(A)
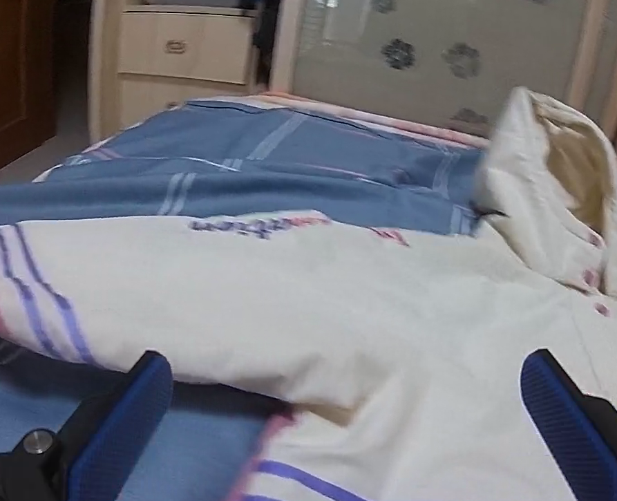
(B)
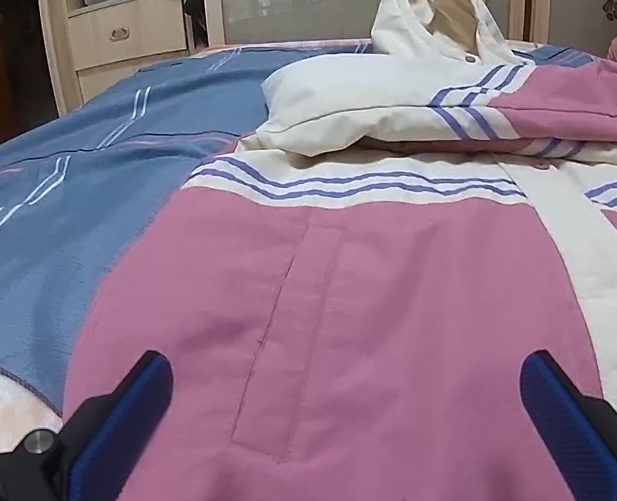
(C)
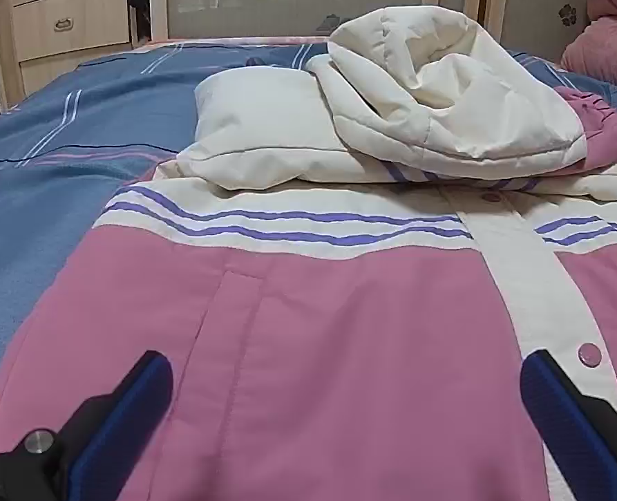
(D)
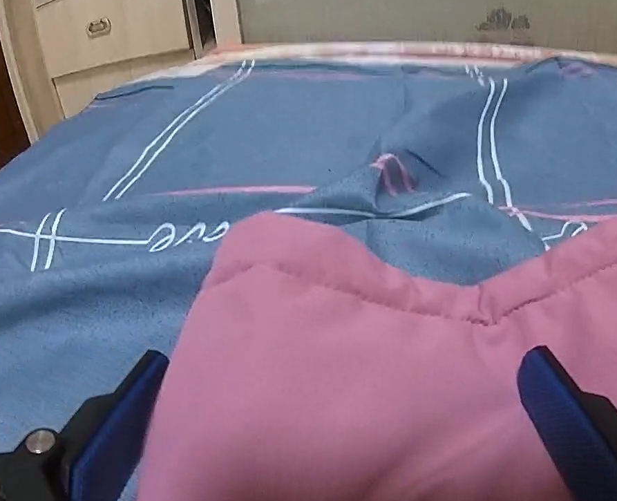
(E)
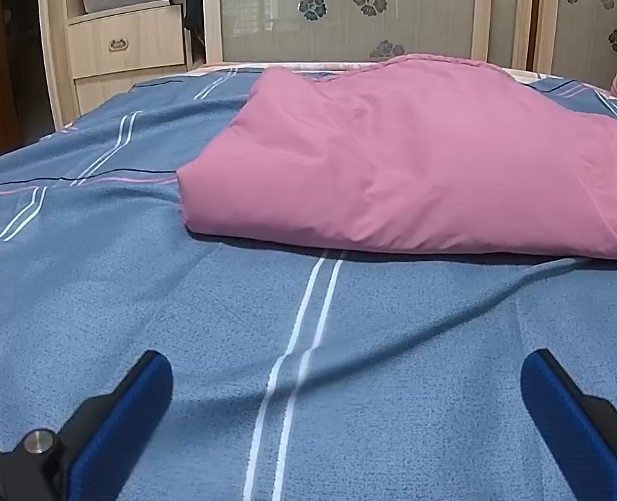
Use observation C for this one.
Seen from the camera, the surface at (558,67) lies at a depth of 39in.
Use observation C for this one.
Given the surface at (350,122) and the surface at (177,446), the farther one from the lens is the surface at (350,122).
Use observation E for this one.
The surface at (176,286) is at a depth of 11in.
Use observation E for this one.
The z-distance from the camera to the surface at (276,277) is 11in.
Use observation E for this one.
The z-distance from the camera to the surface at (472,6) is 40in.
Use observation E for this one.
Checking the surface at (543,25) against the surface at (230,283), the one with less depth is the surface at (230,283).
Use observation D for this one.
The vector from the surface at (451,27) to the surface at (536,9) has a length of 6in.
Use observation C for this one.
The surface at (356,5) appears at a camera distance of 41in.
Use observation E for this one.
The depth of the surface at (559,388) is 3in.
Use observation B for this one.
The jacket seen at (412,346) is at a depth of 7in.
